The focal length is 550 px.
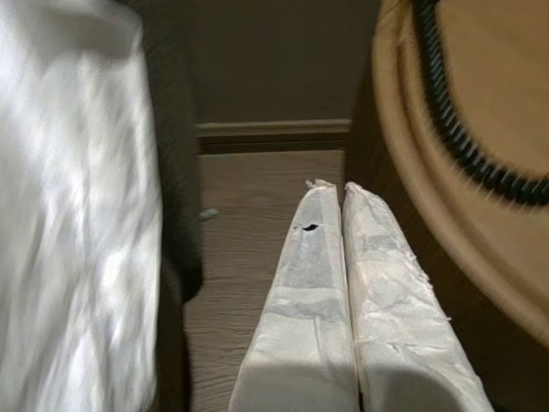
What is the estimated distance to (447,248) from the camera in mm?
278

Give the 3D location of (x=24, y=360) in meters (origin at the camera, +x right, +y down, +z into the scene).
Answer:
(-0.103, 0.064, 0.226)

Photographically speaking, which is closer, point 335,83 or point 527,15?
point 527,15

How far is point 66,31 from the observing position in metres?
0.241

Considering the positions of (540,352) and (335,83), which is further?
(335,83)

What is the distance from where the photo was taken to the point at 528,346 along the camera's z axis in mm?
278

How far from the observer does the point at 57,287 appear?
25.0 centimetres

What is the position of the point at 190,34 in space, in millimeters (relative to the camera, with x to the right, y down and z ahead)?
(-103, -211, 686)

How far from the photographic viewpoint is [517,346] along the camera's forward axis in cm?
28.8

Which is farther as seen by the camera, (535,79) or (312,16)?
(312,16)

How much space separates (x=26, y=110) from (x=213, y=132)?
0.635m

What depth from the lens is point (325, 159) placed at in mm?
861

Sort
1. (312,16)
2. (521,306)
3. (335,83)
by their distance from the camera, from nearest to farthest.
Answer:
(521,306)
(312,16)
(335,83)

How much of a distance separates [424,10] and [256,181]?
0.543 meters

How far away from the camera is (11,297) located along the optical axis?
0.226 metres

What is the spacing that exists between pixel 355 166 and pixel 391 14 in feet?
0.317

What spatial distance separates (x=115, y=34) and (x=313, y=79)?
0.587 meters

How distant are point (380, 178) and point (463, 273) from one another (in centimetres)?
7.3

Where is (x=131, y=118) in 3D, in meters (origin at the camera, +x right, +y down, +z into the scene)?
(-0.069, -0.042, 0.270)

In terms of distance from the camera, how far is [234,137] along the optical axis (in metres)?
0.883

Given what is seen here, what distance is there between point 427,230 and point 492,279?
1.61 inches

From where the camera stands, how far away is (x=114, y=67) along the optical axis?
10.24 inches

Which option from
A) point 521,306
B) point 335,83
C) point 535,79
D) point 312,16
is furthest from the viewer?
point 335,83
